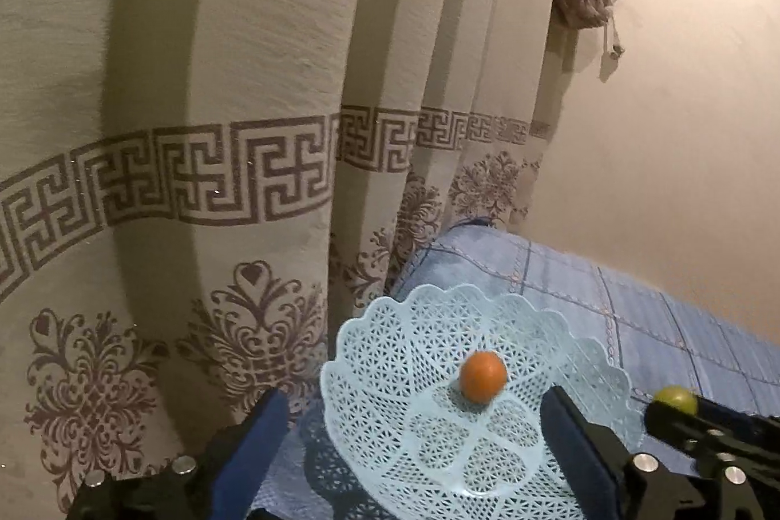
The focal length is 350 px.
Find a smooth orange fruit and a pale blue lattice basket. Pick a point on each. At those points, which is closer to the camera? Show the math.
Smooth orange fruit: at (483, 372), depth ≈ 25.3 cm
Pale blue lattice basket: at (467, 473), depth ≈ 21.2 cm
Compare the depths: 21.2 < 25.3
Closer: pale blue lattice basket
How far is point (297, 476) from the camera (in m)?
0.189
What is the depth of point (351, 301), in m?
0.314
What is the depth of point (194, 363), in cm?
20.9
